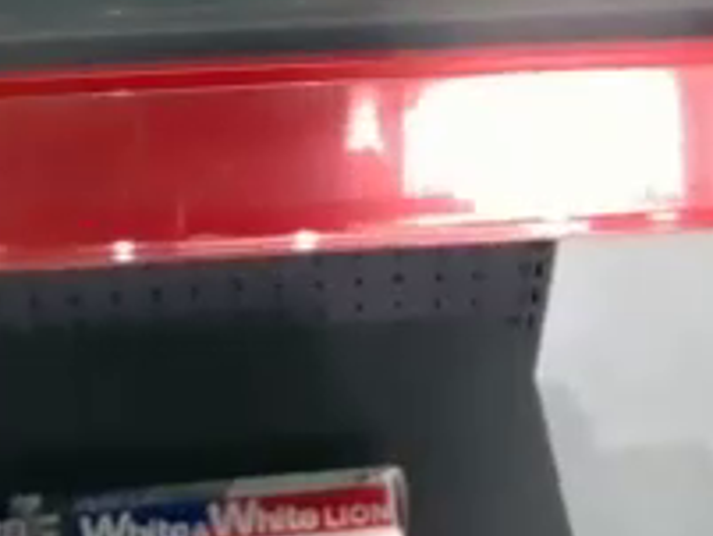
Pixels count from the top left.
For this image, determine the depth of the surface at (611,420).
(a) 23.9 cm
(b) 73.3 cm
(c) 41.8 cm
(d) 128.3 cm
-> d
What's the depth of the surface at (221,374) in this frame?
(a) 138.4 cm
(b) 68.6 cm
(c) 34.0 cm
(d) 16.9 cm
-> b
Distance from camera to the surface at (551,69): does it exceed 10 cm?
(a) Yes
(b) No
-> a
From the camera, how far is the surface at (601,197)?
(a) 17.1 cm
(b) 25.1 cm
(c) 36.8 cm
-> b
